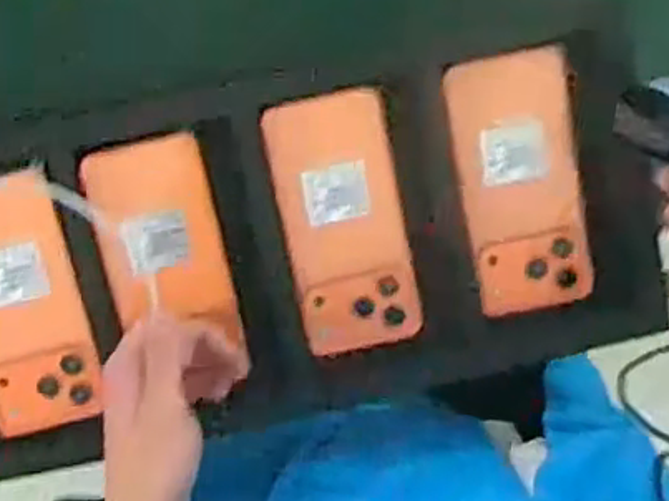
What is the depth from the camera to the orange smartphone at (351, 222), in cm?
63.5
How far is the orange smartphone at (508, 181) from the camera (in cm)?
63.4
